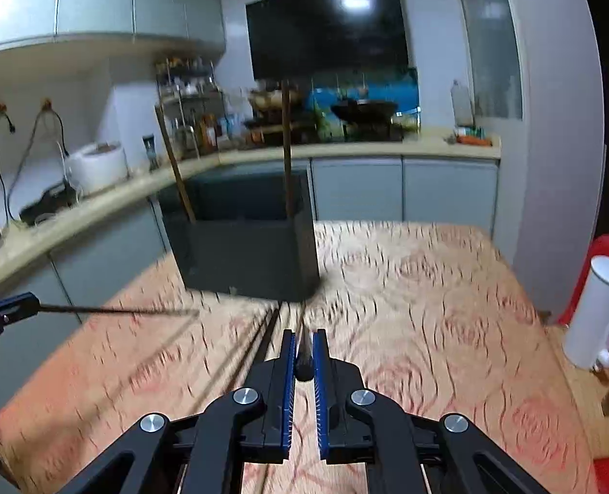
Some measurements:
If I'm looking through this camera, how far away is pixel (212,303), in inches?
Around 16.1 in.
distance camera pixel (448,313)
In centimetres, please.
Around 32.6 cm.
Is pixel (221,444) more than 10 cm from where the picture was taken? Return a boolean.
False
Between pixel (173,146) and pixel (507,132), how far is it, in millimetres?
Around 1562 mm.
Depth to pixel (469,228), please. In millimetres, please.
Around 543 mm.
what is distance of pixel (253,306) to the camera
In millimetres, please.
Around 392 mm.
